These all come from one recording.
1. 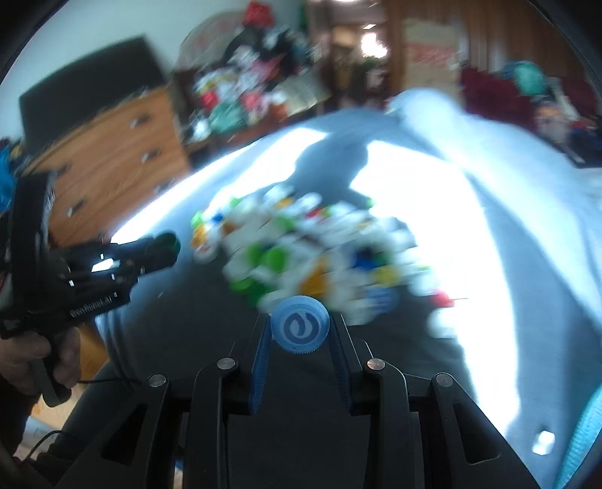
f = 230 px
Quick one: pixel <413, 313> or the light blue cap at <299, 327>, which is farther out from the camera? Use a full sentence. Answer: Measured from the camera, the farther of the light blue cap at <299, 327> and pixel <413, 313> is pixel <413, 313>.
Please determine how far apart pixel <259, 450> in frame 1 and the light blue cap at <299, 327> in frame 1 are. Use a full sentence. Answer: The Euclidean distance from pixel <259, 450> in frame 1 to the light blue cap at <299, 327> in frame 1 measures 14.2 cm.
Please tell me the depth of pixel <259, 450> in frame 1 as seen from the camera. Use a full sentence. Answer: The estimated depth of pixel <259, 450> in frame 1 from the camera is 15.0 cm.
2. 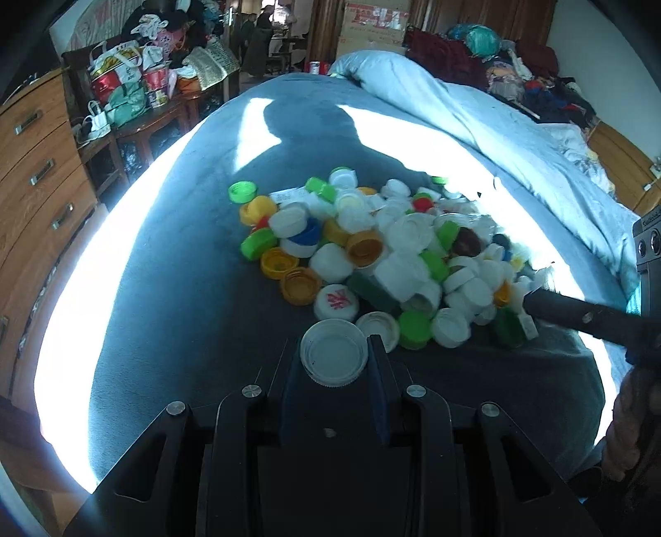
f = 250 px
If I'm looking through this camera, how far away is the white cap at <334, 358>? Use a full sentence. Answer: The white cap at <334, 358> has a depth from the camera of 11.3 cm.
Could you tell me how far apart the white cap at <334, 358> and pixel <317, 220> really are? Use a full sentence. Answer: The distance of the white cap at <334, 358> from pixel <317, 220> is about 12.6 cm.
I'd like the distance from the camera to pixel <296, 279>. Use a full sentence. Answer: The z-distance from the camera to pixel <296, 279> is 19.2 cm.
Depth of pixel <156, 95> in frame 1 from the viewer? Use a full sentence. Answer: From where the picture was taken, pixel <156, 95> in frame 1 is about 70.3 cm away.
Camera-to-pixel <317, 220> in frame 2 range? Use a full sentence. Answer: The depth at pixel <317, 220> in frame 2 is 20.5 cm.
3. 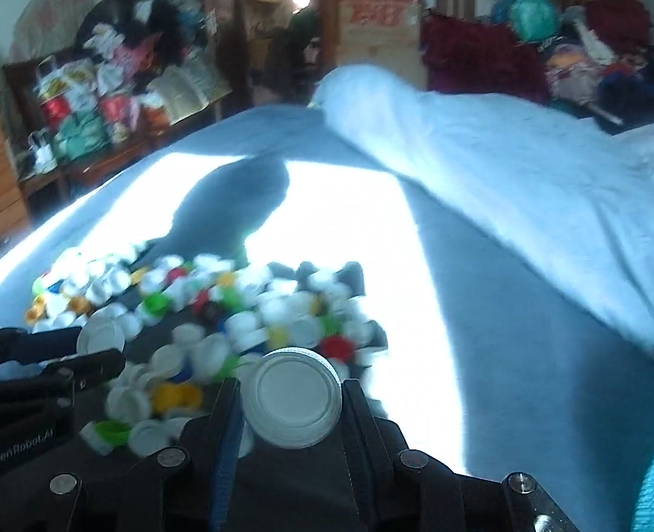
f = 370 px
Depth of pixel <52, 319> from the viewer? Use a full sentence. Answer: The picture puts pixel <52, 319> at a depth of 33.5 cm.
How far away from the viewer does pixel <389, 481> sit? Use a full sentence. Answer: The z-distance from the camera to pixel <389, 481> is 7.1 cm.
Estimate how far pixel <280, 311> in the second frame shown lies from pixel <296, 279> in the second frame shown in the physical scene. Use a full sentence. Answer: The distance from pixel <296, 279> in the second frame shown to pixel <280, 311> in the second frame shown is 2.7 cm.
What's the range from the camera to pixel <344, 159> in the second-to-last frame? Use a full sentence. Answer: From where the picture was taken, pixel <344, 159> in the second-to-last frame is about 35.2 cm away.
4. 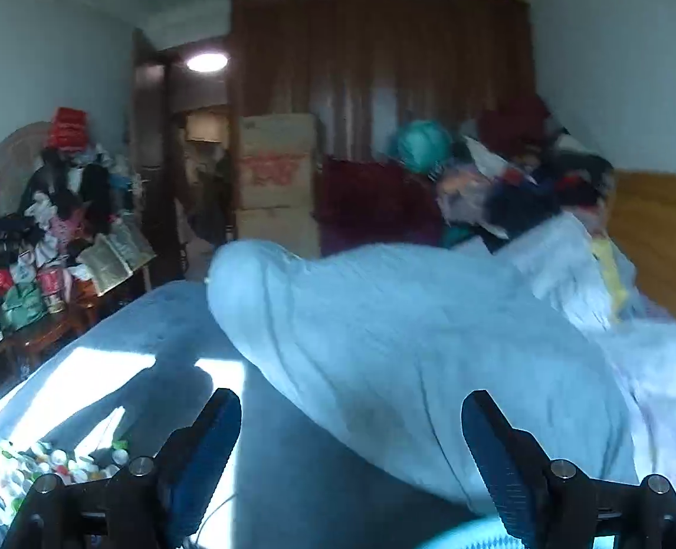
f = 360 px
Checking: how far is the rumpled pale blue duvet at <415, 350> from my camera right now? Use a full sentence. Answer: From where the picture was taken, the rumpled pale blue duvet at <415, 350> is about 76.1 cm away.
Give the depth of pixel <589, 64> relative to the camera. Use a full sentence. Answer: The z-distance from the camera to pixel <589, 64> is 124.8 cm.
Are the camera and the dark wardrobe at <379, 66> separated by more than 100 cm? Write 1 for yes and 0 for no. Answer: 1
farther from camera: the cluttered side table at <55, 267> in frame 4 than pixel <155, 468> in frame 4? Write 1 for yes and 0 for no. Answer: 1
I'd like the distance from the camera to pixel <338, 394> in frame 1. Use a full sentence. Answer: Relative to the camera, pixel <338, 394> in frame 1 sits at a depth of 18.3 cm.
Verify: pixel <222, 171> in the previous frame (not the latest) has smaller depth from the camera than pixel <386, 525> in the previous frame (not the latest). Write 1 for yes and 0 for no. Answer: 0
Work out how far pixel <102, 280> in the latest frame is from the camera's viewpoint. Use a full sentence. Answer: The distance between the lens and pixel <102, 280> in the latest frame is 160.3 cm.
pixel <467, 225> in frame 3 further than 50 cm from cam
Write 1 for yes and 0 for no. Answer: 1
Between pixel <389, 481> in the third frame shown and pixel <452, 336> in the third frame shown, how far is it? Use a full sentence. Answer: distance from pixel <452, 336> in the third frame shown to pixel <389, 481> in the third frame shown is roughly 34.4 cm
